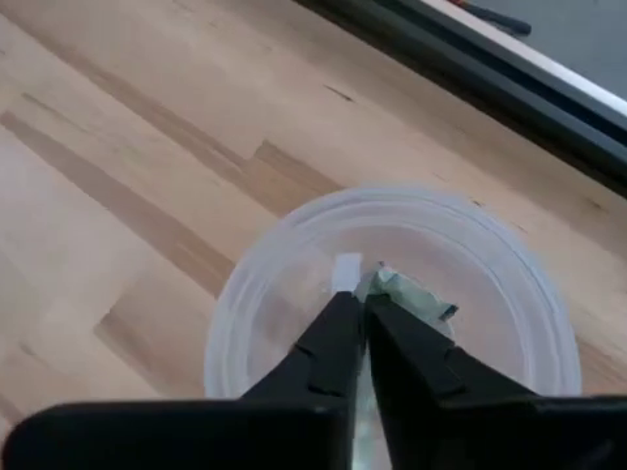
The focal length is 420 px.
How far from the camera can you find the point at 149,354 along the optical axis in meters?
0.178

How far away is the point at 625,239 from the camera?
0.573 feet

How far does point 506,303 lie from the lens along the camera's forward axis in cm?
13.4

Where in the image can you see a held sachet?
(408, 294)

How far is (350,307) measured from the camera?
0.316 ft

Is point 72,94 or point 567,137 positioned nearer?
point 567,137

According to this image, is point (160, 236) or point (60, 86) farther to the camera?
point (60, 86)

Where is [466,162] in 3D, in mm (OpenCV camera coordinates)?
(69, -33, 189)

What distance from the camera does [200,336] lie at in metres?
0.179

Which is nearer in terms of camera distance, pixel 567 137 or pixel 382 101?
pixel 567 137

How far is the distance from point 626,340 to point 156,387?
0.626ft

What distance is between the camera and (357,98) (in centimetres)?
20.1

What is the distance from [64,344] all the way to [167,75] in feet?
0.438

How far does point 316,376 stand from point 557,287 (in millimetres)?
147

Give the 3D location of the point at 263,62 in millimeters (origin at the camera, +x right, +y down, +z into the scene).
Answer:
(-25, -85, 210)

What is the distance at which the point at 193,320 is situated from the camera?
0.592 feet

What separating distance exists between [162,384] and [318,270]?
8.8cm

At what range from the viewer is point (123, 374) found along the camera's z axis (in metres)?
0.177
